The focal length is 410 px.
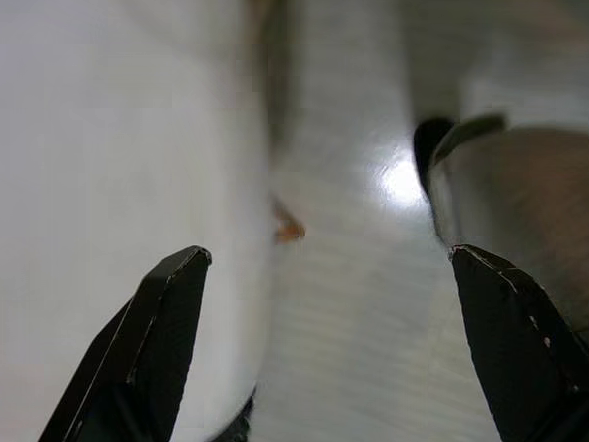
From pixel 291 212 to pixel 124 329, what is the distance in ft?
1.819

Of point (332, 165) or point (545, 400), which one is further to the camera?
point (332, 165)

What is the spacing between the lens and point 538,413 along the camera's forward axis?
0.240 ft

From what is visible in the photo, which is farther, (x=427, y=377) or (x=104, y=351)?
(x=427, y=377)

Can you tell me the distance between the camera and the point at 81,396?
0.214 feet

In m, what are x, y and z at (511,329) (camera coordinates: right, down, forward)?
(0.044, 0.022, 0.081)

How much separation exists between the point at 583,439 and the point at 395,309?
0.597 m

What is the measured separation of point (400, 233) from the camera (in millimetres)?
609

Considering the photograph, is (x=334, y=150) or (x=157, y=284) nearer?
(x=157, y=284)

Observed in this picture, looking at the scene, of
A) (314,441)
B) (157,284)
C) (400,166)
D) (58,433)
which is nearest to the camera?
(58,433)

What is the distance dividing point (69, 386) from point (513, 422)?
0.083m

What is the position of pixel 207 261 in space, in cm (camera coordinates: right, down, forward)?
(-2.4, 1.1, 11.5)

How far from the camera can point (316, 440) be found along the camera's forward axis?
80.2 cm

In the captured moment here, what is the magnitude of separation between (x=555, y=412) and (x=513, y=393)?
1.3 cm

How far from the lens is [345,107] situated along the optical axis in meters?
0.568

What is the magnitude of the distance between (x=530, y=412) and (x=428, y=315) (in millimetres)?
602

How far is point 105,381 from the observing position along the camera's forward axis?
6.7 cm

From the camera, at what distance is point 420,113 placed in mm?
562

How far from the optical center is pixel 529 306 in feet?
0.253

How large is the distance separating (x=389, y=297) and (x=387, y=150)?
23.1 centimetres

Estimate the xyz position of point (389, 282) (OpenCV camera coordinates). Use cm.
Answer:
(14.8, 9.6, 63.3)

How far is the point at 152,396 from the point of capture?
0.075m

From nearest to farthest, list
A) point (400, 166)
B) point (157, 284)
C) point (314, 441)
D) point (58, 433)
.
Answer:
point (58, 433) → point (157, 284) → point (400, 166) → point (314, 441)
